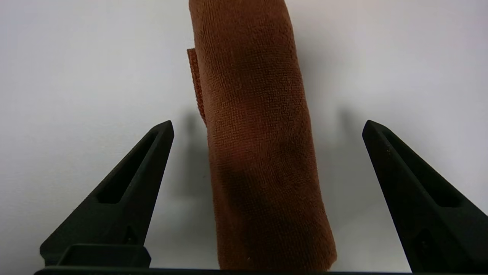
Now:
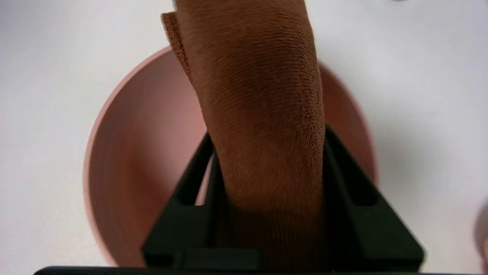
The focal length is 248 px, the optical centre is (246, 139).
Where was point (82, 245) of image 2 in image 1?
out of view
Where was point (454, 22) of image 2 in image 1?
out of view
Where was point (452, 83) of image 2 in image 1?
out of view
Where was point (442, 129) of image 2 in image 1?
out of view
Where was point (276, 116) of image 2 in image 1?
moved
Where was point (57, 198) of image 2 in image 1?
out of view
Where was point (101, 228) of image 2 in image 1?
out of view
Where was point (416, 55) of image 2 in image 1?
out of view
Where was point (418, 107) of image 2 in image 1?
out of view
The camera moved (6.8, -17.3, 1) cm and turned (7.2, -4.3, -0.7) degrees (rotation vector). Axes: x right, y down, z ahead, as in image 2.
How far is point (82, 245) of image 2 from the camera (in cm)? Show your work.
Match in image 1: out of view, so can't triangulate
Depth ≈ 18.0 cm
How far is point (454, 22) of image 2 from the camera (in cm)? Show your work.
Match in image 1: out of view, so can't triangulate
Depth ≈ 25.7 cm
